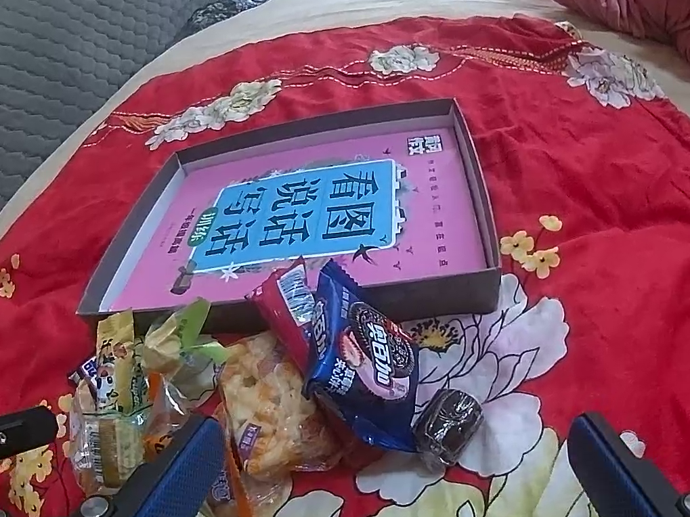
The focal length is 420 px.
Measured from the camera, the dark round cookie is 177 mm away.
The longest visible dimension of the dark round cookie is 36 mm.
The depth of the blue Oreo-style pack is 172 mm.
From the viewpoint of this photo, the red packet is 201 mm away.
